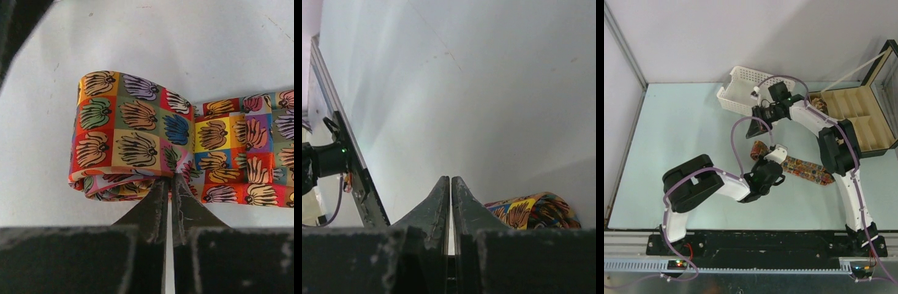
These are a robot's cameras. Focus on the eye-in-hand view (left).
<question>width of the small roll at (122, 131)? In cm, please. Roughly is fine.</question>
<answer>~6 cm.</answer>
